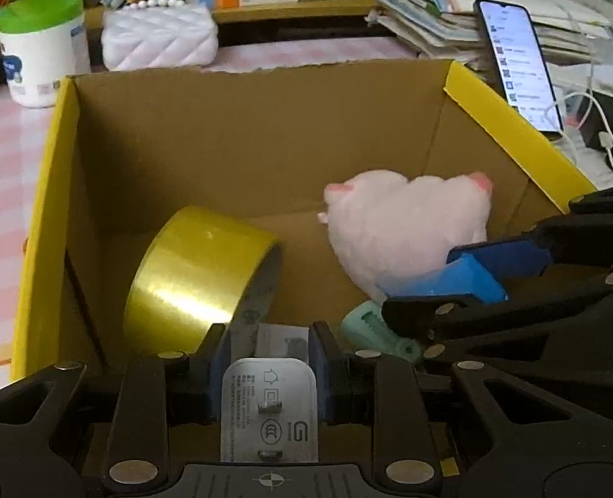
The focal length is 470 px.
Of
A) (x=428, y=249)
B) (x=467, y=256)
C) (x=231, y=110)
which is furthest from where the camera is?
(x=231, y=110)

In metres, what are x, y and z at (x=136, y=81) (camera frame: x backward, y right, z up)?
(-0.222, -0.087, 0.086)

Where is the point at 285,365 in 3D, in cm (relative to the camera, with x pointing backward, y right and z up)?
(-12.0, -0.5, -3.0)

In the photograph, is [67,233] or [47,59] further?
[47,59]

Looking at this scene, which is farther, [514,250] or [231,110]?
[231,110]

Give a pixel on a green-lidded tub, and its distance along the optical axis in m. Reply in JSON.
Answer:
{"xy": [42, 50], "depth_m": 0.358}

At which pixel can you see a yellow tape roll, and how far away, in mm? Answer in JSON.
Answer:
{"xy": [196, 274], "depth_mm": 176}

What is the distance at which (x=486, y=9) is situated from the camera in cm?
43.5

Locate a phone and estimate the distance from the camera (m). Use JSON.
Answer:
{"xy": [519, 66], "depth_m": 0.434}

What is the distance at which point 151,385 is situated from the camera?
8.5 centimetres

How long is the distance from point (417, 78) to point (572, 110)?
31.5 centimetres

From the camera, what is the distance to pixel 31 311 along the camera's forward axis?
4.54 inches

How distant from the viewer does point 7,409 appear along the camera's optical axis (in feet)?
0.239

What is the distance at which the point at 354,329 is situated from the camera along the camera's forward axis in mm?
246

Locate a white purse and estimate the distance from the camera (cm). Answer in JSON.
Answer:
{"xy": [158, 37], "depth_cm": 43.1}

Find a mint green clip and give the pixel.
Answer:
[373,331]

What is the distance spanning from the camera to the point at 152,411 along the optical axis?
0.077m

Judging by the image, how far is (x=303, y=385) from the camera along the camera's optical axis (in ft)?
0.389

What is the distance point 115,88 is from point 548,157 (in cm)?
22.6

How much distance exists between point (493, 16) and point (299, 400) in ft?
1.552

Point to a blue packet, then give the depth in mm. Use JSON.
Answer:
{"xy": [468, 280], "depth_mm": 190}

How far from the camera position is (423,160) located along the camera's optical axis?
0.323 metres

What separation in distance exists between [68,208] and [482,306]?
16.0cm
